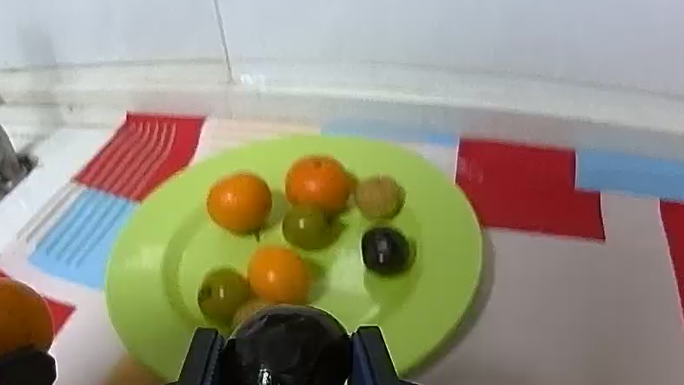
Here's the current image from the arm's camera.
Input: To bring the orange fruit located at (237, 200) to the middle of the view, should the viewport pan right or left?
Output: left
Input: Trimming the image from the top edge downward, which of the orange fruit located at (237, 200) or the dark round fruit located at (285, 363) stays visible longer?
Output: the dark round fruit
